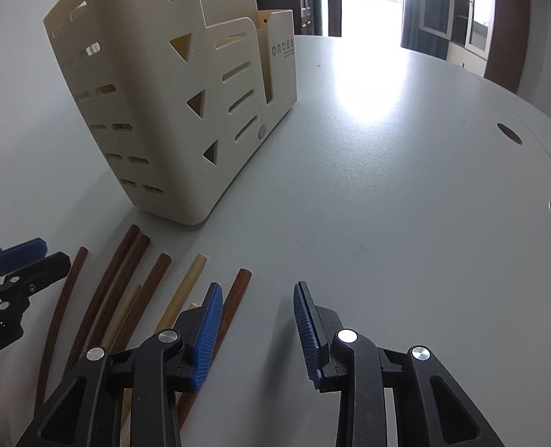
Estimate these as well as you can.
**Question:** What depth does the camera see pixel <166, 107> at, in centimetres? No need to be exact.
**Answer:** approximately 10 centimetres

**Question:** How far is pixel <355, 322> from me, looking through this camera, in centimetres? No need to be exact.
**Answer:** approximately 12 centimetres

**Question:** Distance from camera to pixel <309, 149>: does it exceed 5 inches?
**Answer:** yes

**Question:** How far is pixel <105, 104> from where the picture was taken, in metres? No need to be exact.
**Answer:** approximately 0.09 metres

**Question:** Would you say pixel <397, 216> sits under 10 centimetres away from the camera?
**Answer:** no

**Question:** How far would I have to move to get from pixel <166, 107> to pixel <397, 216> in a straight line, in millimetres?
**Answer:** approximately 156 millimetres

